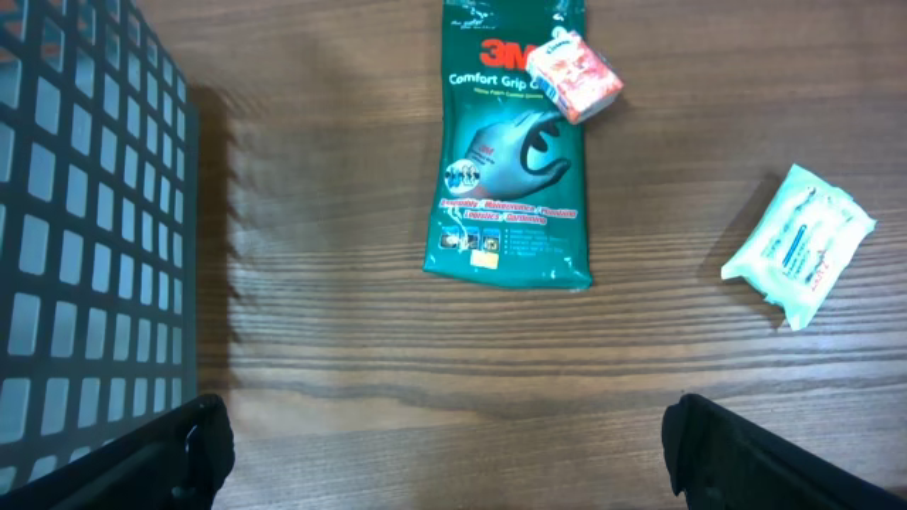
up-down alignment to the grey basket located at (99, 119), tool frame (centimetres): 2.7 up
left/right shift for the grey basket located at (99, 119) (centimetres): 20.6 to the left
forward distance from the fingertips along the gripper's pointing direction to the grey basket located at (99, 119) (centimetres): 20.1
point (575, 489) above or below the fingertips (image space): below
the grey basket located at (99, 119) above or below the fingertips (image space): above
